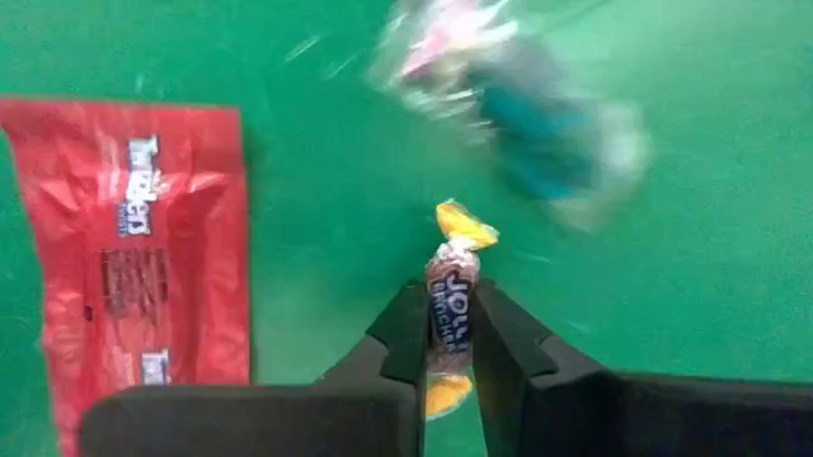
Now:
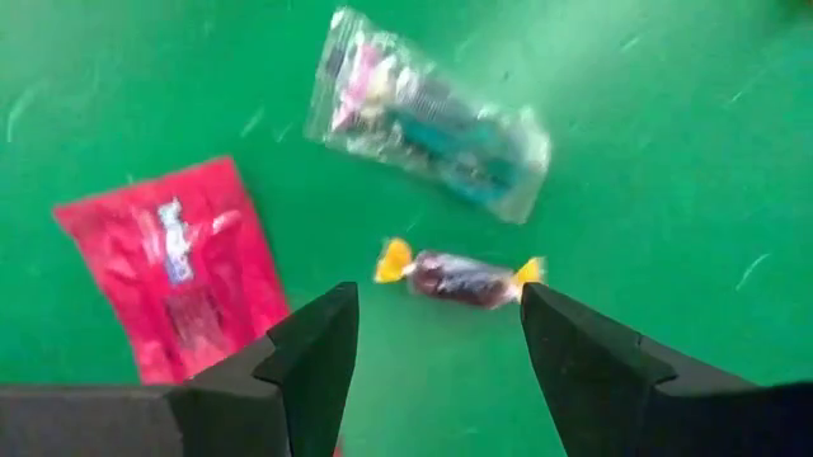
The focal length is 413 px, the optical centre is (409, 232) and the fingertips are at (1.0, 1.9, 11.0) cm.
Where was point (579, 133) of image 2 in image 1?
[676, 148]
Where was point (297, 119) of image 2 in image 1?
[361, 54]
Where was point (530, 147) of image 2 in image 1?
[627, 150]
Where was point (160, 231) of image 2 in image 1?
[124, 168]
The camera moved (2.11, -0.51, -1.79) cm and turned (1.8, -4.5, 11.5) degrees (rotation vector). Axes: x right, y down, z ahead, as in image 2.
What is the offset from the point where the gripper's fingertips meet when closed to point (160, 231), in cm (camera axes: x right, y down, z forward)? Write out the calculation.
In image 1: (124, 168)
Lens distortion: small
Without the rotation = (124, 168) rotated by (-1.8, 4.5, -11.5) degrees = (165, 236)
Disparity in x = 165 - 160 = 5 px, too small to triangulate
Depth ≈ 13.4 cm
Right of the camera = (x - centre x) * depth / focal length = (160 - 409) * 13.4 / 413 = -8.1 cm
Down from the camera = (y - centre y) * depth / focal length = (231 - 232) * 13.4 / 413 = 0.0 cm
From the fingertips = (right, down, depth) - fingertips = (-8.1, 0.0, 13.4) - (1.0, 1.9, 11.0) = (-9.1, -1.9, 2.4) cm
Would the fingertips close on that exact spot? no
